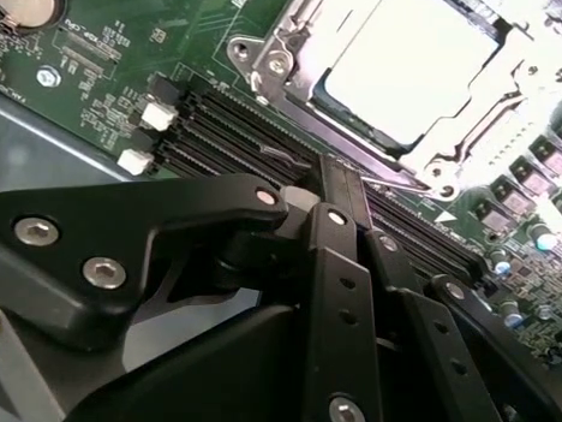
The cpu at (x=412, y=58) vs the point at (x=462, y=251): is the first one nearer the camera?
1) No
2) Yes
2

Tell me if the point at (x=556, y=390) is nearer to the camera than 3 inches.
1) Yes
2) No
2

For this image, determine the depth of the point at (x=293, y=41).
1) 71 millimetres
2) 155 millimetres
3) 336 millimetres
2

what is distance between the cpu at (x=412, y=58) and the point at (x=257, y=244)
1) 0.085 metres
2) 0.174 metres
1

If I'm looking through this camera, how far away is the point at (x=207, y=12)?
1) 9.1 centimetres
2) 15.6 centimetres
2

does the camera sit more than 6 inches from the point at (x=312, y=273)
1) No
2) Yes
1

